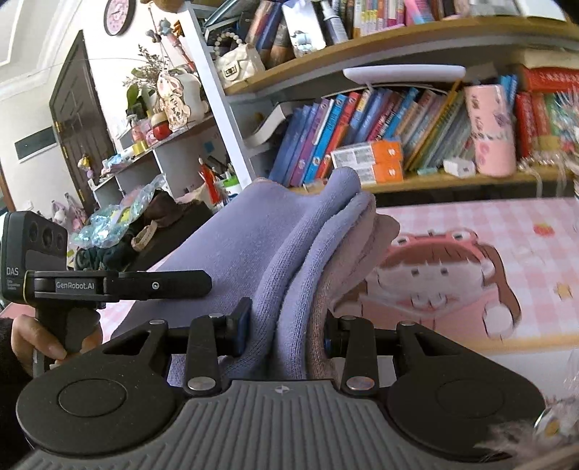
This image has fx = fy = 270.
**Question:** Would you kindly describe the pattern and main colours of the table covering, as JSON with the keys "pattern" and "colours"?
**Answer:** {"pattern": "checked", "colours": ["pink", "white"]}

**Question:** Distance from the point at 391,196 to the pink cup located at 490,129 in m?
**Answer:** Around 0.260 metres.

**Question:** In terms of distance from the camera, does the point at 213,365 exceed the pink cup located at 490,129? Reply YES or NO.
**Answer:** NO.

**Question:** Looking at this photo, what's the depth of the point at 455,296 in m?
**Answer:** Around 0.236 metres.

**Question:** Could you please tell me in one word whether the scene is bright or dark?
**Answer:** Bright

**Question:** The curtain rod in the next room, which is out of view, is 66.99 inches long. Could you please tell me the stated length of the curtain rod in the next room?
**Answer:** 66.99 inches

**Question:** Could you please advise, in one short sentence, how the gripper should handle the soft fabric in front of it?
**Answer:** Grip it firmly through its layers and lift slowly so that it stays folded.

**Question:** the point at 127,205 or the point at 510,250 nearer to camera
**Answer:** The point at 510,250.

